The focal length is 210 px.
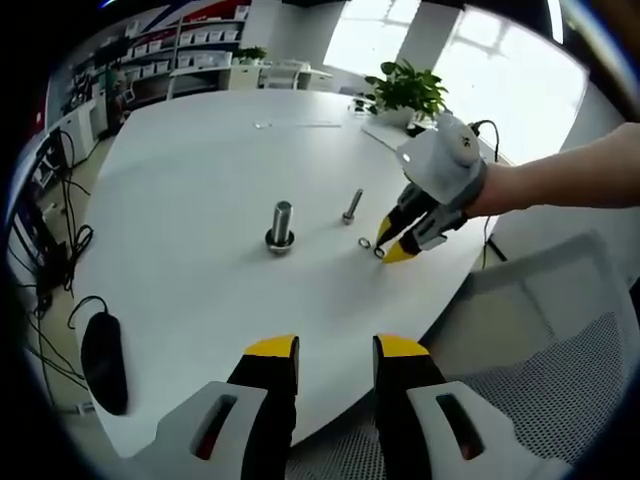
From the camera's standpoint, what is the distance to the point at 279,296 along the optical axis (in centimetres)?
22.3

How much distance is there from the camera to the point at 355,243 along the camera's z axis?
1.011 feet

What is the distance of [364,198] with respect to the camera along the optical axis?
0.393 meters

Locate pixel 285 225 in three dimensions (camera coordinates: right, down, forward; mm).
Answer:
(-52, -19, 230)

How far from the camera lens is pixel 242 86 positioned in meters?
2.181

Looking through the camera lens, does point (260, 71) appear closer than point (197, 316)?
No

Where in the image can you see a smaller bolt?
(351, 205)

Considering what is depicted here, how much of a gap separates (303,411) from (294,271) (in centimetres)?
15.9

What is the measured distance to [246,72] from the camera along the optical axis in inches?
80.04

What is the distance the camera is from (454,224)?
0.200 metres

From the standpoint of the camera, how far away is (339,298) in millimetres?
243

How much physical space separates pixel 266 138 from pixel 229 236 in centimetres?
32.2

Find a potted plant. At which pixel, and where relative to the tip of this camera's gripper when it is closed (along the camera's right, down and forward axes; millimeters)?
[405, 90], offset (346, -767, 638)

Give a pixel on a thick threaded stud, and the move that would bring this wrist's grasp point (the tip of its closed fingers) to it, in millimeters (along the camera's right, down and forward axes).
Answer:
[281, 226], offset (-54, -69, 104)

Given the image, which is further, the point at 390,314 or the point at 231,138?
the point at 231,138

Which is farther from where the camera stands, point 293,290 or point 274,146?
point 274,146

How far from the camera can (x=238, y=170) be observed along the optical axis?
1.139 feet

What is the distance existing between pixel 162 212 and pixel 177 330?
18.4 cm

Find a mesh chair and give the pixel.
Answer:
(541, 331)

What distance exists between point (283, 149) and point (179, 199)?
0.260 metres

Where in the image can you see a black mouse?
(102, 358)

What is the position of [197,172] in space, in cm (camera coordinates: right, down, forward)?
(-24.7, -12.9, 31.5)

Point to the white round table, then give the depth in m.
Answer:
(200, 160), 0.339 m
